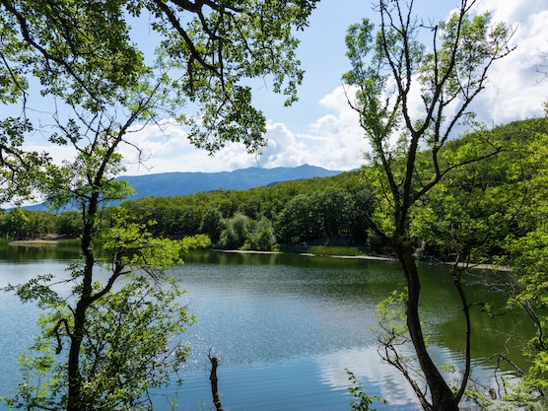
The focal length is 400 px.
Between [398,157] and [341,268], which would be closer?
[398,157]

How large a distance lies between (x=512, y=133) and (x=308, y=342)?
14562 millimetres

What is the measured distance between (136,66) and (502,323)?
76.9 ft

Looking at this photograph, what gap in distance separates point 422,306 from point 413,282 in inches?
866

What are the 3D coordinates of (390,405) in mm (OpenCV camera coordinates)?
(3724, 6371, 12713)

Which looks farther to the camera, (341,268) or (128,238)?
(341,268)

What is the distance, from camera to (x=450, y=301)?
28786mm

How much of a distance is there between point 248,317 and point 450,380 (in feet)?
43.0

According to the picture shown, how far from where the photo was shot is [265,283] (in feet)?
126

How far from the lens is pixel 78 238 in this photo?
27.2 ft

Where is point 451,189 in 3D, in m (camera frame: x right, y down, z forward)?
(3.37, -0.30, 7.53)

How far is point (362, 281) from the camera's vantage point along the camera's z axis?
38.9m

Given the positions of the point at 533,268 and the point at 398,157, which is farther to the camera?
the point at 533,268

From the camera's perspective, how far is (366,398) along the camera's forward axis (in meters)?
7.41

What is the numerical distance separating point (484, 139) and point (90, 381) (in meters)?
8.05

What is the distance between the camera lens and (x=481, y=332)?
2040cm

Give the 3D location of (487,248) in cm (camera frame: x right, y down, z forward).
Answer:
(363, 74, 674)

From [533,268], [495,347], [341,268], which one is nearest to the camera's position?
[533,268]

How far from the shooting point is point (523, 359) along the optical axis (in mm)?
16145

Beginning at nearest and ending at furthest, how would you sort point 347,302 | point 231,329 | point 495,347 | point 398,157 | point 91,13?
point 91,13 → point 398,157 → point 495,347 → point 231,329 → point 347,302

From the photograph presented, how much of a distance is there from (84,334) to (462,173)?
7771mm

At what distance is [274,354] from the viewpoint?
1805 centimetres

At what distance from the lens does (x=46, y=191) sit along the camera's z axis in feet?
20.7
